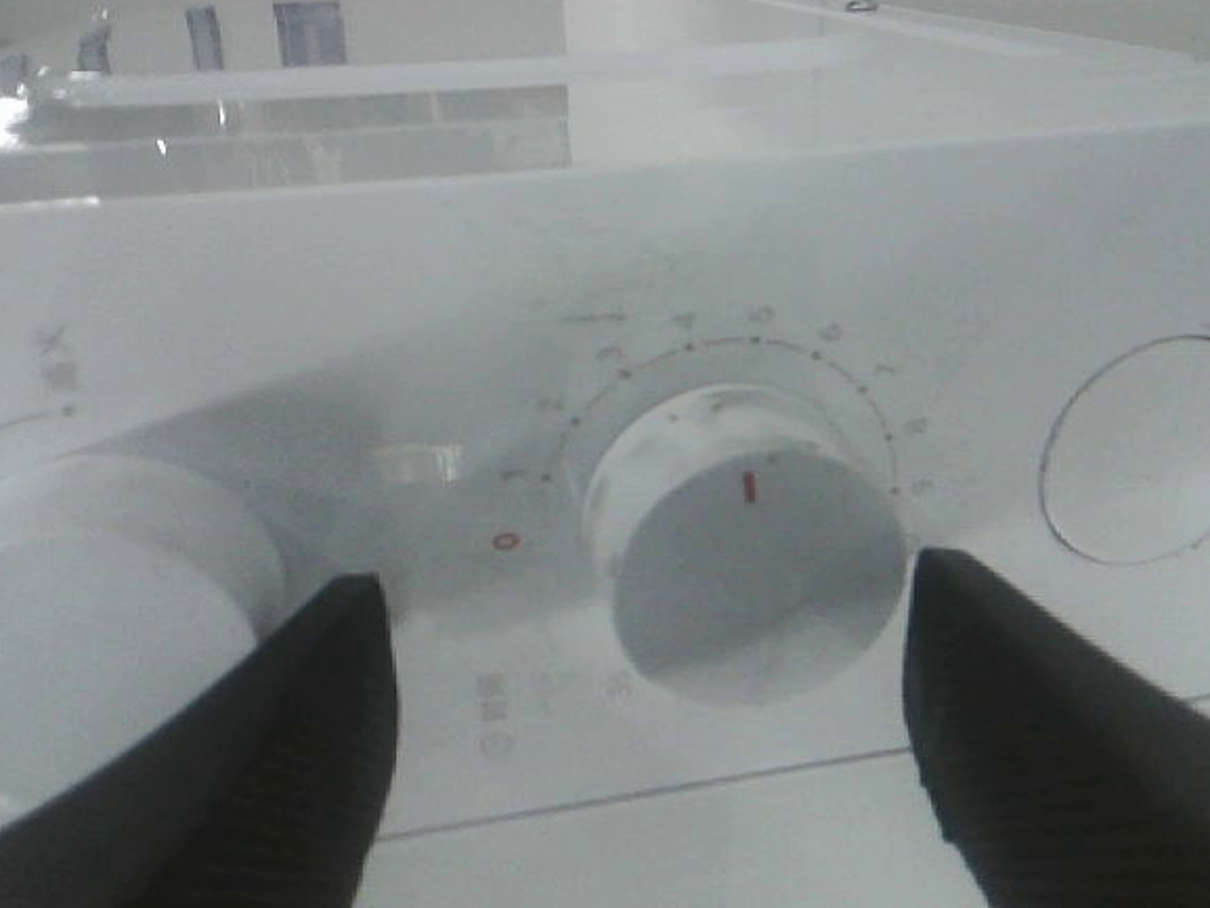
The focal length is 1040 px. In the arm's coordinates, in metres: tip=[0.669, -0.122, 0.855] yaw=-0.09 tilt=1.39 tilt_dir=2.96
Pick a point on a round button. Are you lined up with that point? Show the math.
Round button: pixel (1158, 449)
Spot straight below the gripper: (626, 637)
Offset right in the image ≈ -0.014 m, after correcting for the viewing angle (in raw pixels, the point is right of the landing spot)
Offset up in the image ≈ 0.013 m
Image right, in the arm's axes = (cos(yaw), sin(yaw)) = (cos(-0.09), sin(-0.09)) = (0.996, -0.090)
Image up, in the arm's axes = (-sin(yaw), cos(yaw)) = (0.090, 0.996)
Move = offset right × image right + offset up × image up = -0.014 × (0.996, -0.090) + 0.013 × (0.090, 0.996) = (-0.013, 0.014) m
Target = tip + move = (0.669, -0.122) + (-0.013, 0.014) = (0.656, -0.108) m
Length of the move = √((-0.013)² + 0.014²) = 0.019 m
Lined up (within 0.02 m)? 0.019 < 0.02, so yes
